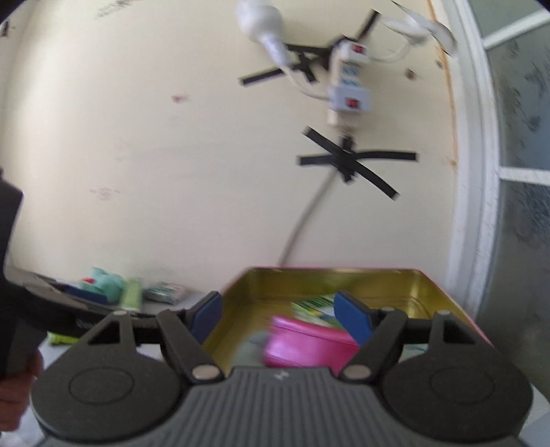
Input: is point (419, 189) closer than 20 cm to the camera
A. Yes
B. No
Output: B.
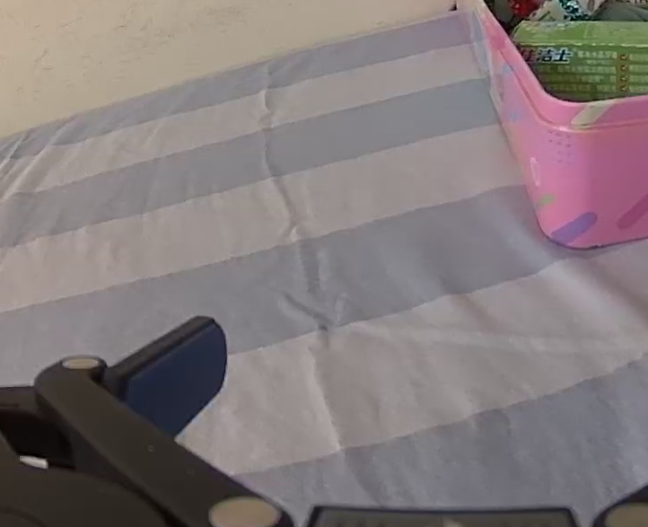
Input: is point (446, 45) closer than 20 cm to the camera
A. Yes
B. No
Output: B.
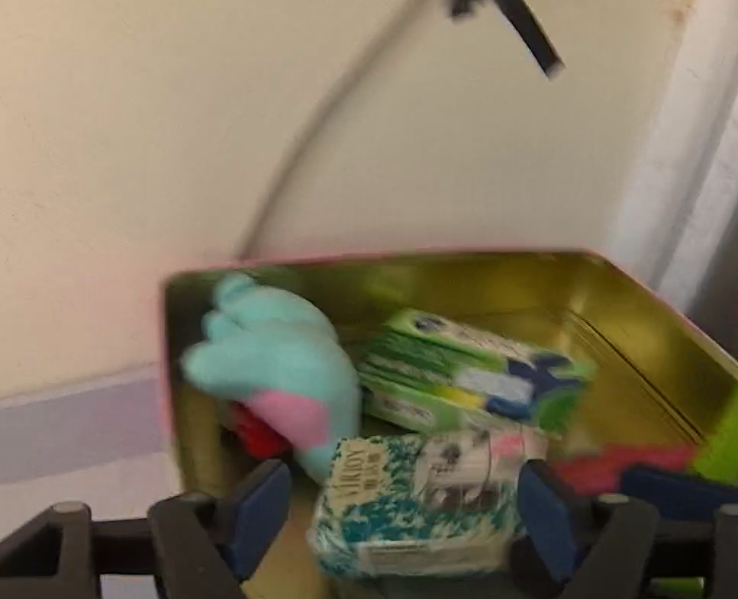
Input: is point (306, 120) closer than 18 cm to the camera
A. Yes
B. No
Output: B.
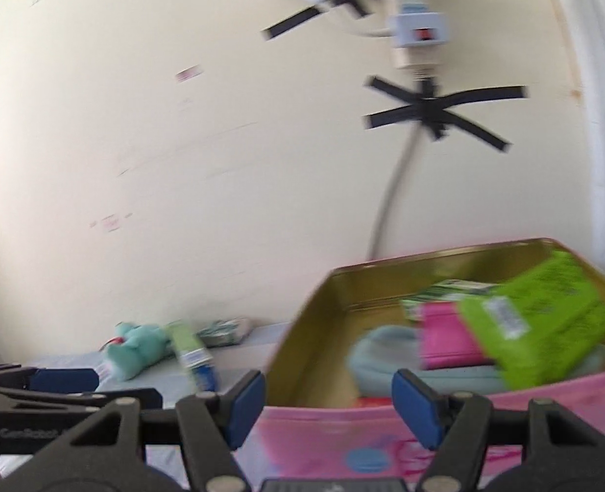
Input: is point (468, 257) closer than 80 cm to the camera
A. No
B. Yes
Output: B.
